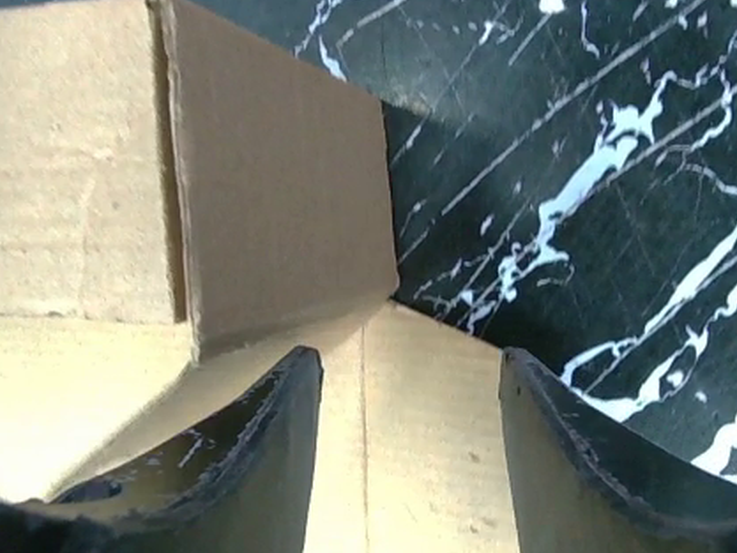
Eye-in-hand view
3D distance between the surface at (349, 518) and the surface at (297, 534)	8.0 centimeters
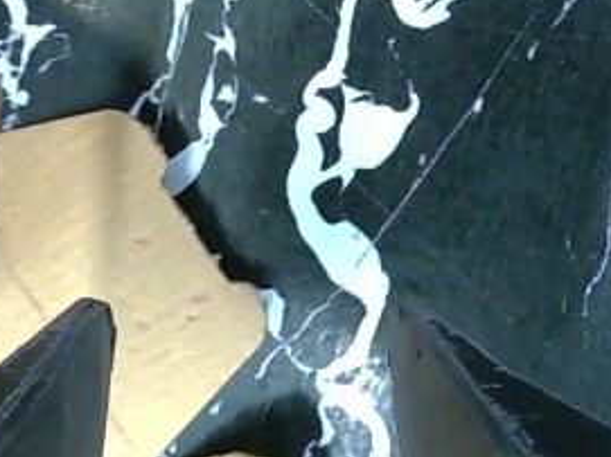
3D distance between the surface at (163, 91) and the surface at (452, 318)	7.8 centimeters
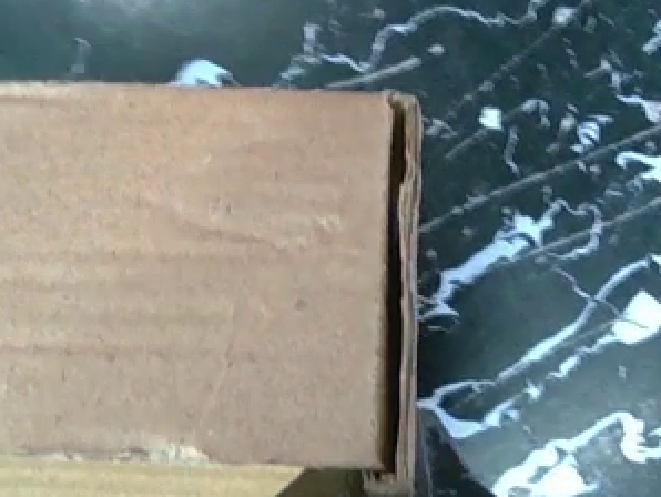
3D distance between the surface at (611, 302) and the surface at (218, 205)	19.6 centimeters
